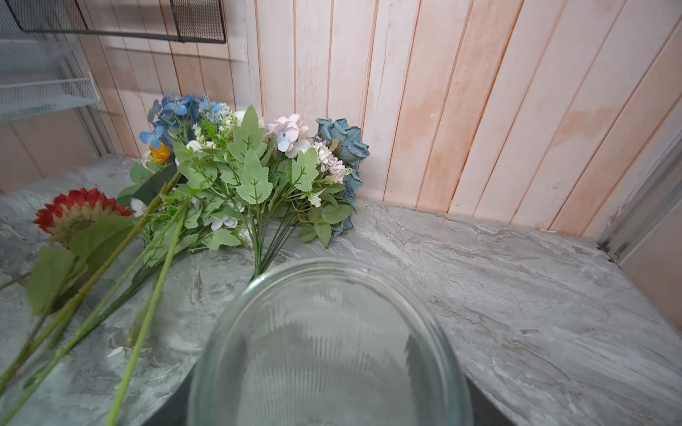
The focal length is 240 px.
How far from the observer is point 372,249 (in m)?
0.385

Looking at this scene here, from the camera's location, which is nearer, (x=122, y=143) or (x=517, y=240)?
(x=517, y=240)

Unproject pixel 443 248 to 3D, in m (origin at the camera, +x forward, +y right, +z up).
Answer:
(0.390, 0.197, -0.062)

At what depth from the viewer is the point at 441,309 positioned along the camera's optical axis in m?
0.301

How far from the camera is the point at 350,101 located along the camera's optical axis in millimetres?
463

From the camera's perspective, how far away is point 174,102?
1.448 ft

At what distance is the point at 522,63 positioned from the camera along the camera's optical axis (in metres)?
0.369

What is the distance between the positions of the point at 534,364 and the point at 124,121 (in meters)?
0.915

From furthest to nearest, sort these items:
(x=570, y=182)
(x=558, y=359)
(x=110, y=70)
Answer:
(x=110, y=70)
(x=570, y=182)
(x=558, y=359)

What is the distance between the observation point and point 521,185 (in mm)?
448

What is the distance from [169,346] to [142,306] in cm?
7.3

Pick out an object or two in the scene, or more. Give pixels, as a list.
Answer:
- glass vase [329, 343]

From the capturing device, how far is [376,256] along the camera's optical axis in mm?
372

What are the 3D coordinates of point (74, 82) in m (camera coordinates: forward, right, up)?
(0.519, -0.545, 0.260)

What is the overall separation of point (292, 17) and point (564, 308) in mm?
586

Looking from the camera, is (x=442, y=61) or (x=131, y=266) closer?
(x=131, y=266)

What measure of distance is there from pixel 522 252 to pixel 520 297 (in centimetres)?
10.4

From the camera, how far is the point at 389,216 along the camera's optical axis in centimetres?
45.7
